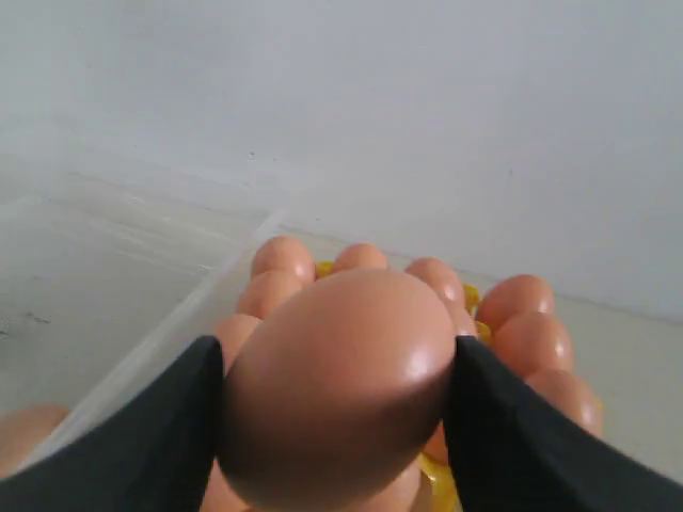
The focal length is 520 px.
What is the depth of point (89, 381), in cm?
30.0
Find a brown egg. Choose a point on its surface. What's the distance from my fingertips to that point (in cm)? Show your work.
Where the fingertips would meet: pixel (337, 373), depth ≈ 12.0 cm
Brown egg: pixel (337, 383), depth ≈ 9.3 cm
Ahead = object depth − fingertip depth = 9.3 − 12.0 = -2.7 cm
Right of the fingertips ≈ 0.0 cm
Down from the fingertips ≈ -0.6 cm
Straight-line distance = √(ahead² + right² + down²) = √((-2.7)² + 0.0² + (-0.6)²) = 2.8 cm
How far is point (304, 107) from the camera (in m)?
0.447
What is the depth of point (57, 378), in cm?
29.9
